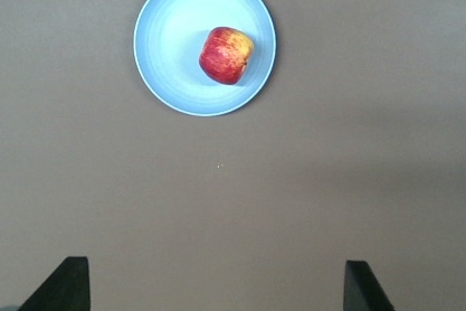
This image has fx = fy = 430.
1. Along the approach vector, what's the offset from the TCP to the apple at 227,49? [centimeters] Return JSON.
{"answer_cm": 40.1}
